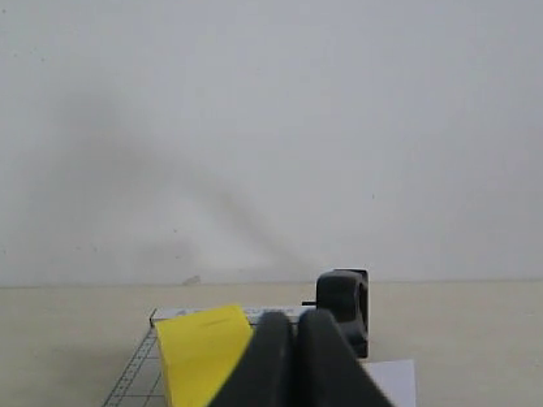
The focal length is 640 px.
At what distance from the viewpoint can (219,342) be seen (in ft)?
1.384

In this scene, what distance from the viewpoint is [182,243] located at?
0.721 meters

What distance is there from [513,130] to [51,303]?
52.3 centimetres

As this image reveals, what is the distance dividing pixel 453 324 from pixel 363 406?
0.557 m

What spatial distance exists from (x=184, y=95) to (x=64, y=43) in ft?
0.427

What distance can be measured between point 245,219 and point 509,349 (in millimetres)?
296

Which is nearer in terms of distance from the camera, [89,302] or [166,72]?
[166,72]

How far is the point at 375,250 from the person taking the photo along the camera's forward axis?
693 millimetres

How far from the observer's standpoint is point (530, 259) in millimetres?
674

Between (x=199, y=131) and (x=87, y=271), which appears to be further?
(x=87, y=271)

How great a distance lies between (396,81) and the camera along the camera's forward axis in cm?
62.7

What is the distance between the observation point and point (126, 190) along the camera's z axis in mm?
707

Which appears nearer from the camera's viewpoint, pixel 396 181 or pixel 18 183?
pixel 396 181

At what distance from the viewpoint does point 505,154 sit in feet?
2.093

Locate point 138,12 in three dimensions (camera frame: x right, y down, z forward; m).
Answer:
(-0.131, -0.189, 0.636)

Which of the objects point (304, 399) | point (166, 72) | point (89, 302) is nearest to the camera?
point (304, 399)

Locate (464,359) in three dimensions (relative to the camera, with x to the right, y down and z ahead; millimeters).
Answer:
(166, 134, 551)

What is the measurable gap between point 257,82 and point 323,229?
0.568 feet

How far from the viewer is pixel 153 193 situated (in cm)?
70.4

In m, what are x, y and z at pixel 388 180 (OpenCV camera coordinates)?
(0.122, -0.024, 0.664)

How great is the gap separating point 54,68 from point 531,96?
48.0 cm

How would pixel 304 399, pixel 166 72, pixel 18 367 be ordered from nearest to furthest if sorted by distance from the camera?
1. pixel 304 399
2. pixel 18 367
3. pixel 166 72

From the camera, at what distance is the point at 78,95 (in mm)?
675
